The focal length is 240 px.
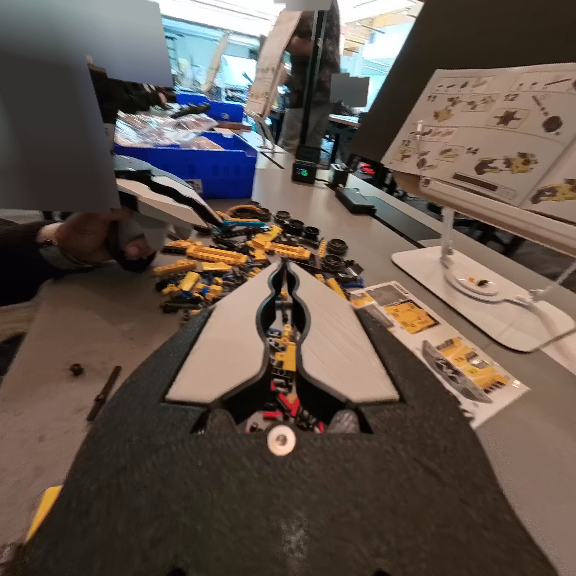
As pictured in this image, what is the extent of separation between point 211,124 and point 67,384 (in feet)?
1.789

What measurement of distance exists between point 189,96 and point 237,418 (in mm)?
2867

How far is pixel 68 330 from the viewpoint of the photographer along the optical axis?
24.3cm

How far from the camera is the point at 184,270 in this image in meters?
0.339

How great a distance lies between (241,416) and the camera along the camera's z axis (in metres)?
0.071

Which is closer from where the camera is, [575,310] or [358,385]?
[358,385]

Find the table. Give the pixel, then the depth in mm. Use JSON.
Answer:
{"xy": [93, 327], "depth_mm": 249}

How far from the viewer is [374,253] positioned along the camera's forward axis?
1.454ft

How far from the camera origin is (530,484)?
18.4cm

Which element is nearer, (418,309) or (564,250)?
(564,250)

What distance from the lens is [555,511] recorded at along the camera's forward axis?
173 mm

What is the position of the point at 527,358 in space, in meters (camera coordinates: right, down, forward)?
(0.283, 0.084, 0.285)

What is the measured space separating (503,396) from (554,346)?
0.469 ft

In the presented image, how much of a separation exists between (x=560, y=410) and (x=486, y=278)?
9.08 inches

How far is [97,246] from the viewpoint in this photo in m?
0.290

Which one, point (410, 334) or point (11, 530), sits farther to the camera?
point (410, 334)

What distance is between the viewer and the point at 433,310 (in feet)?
1.102

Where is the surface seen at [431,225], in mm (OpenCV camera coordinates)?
(352, -154, 591)
